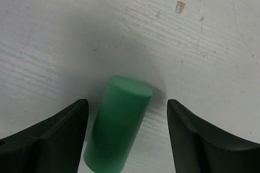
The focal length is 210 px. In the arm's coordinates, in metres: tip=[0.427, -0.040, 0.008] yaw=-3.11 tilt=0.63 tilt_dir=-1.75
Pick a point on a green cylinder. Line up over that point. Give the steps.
Green cylinder: at (118, 127)
Spot straight below the gripper: (125, 114)
Offset right in the picture ~ -0.006 m
Offset up in the picture ~ -0.001 m
Picture right, in the arm's axes = (cos(yaw), sin(yaw)) = (cos(-3.11), sin(-3.11)) = (-1.000, -0.032)
Picture up, in the arm's axes = (-sin(yaw), cos(yaw)) = (0.032, -1.000)
Move = offset right * picture right + offset up * picture up = -0.006 * (-1.000, -0.032) + (-0.001) * (0.032, -1.000) = (0.006, 0.001) m
Goal = tip + move = (0.427, -0.040) + (0.006, 0.001) = (0.433, -0.039) m
Distance to move = sqrt(0.006**2 + 0.001**2) = 0.006 m
Already lined up (within 0.02 m)? 0.006 < 0.02, so yes
